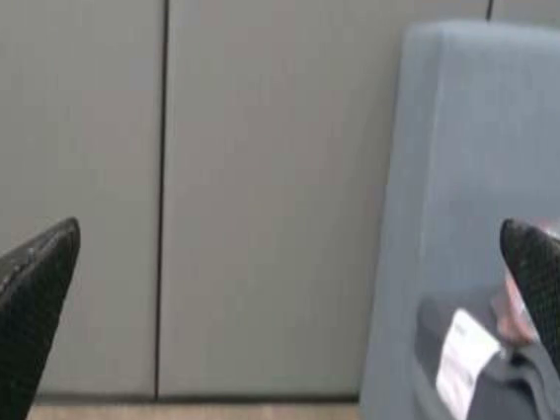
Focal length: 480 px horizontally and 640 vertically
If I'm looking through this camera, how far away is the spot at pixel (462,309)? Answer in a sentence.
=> Seen from the camera, the spot at pixel (462,309) lies at a depth of 0.659 metres.
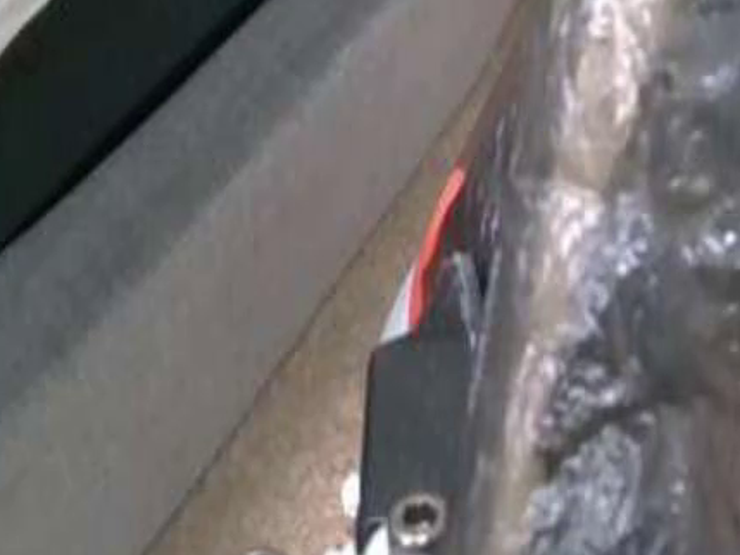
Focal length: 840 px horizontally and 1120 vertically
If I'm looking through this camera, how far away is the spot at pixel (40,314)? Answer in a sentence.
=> Seen from the camera, the spot at pixel (40,314) lies at a depth of 0.346 metres.
